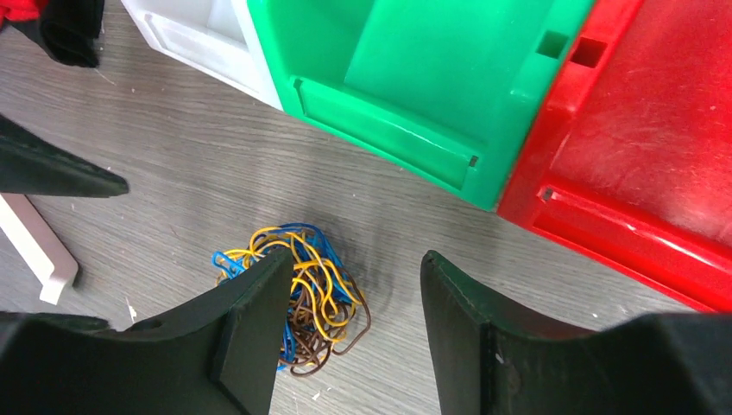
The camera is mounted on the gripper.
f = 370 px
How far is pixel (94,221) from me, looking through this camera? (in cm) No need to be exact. 34 centimetres.
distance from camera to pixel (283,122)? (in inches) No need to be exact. 10 inches.
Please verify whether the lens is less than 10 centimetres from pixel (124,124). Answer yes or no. No.
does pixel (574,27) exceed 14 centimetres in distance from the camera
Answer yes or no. No.
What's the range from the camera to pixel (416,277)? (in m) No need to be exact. 0.21 metres.
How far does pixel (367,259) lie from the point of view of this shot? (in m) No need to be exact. 0.22 metres.
